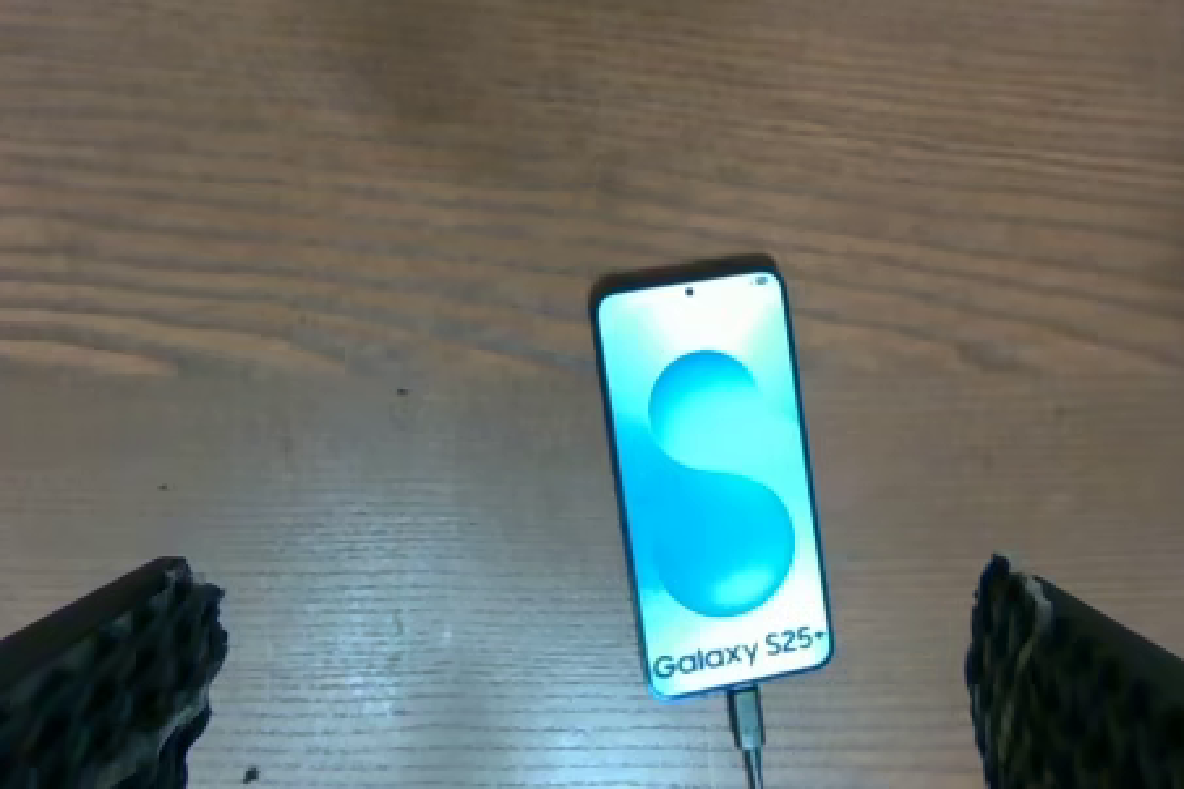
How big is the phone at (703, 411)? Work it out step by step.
Real span ≈ 16.2 cm
Endpoints: (682, 264), (743, 683)
Apparent span = sqrt((743 - 682)^2 + (683 - 264)^2) = 423 px
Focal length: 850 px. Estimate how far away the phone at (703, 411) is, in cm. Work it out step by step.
Distance from the camera = focal length * real span / apparent span = 850 * 16.2 / 423 = 32.6 cm
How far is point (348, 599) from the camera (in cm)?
30.9
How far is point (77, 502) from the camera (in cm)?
29.5
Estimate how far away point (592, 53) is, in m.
0.322
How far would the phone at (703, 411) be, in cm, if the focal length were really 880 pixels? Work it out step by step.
Distance from the camera = focal length * real span / apparent span = 880 * 16.2 / 423 = 33.7 cm
